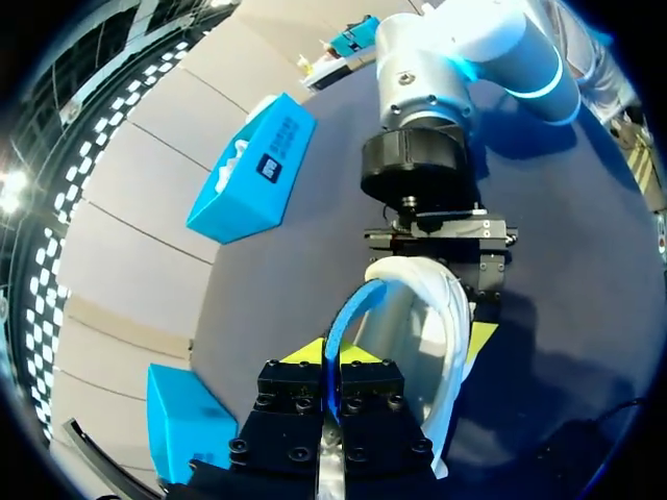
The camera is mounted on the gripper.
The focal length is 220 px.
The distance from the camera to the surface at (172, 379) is 36 centimetres.
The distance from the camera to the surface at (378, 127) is 37 centimetres.
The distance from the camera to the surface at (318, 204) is 39 centimetres.
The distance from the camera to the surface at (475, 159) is 22 centimetres.
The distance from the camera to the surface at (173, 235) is 164 centimetres.
